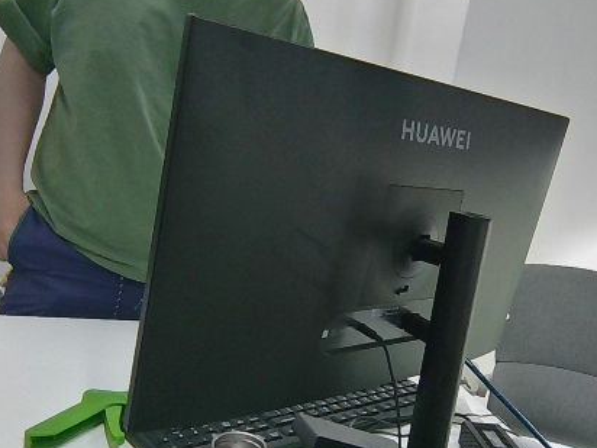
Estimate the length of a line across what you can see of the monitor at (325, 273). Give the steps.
Real span ≈ 31.1 cm
Edge pixels: (292, 403), (378, 67)
Span in the image = sqrt((378 - 292)^2 + (403 - 67)^2) = 347 px
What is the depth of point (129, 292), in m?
1.176
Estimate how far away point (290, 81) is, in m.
0.503
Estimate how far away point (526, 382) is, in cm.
161.3
